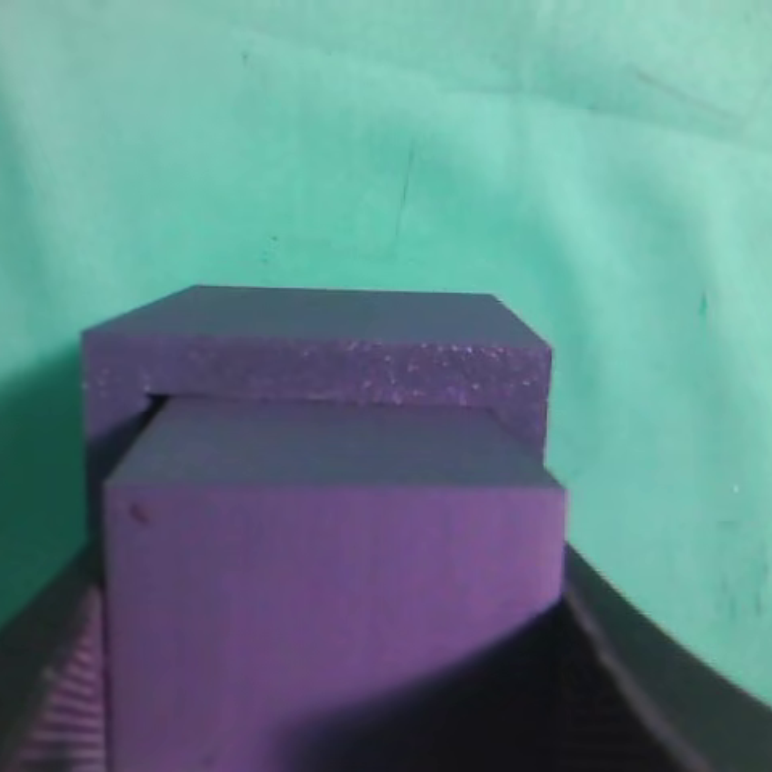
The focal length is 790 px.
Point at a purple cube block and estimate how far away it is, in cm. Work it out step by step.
Location: (309, 555)
Opposite edges: (108, 584), (560, 584)
Size in the image = 560 − 108 = 452 px
Real size ≈ 5.2 cm
Distance from the camera = focal length × real size / size in the image = 790 × 5.2 / 452 = 9.1 cm
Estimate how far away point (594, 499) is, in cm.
22.5
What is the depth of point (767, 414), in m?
0.218
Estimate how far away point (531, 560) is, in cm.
8.8
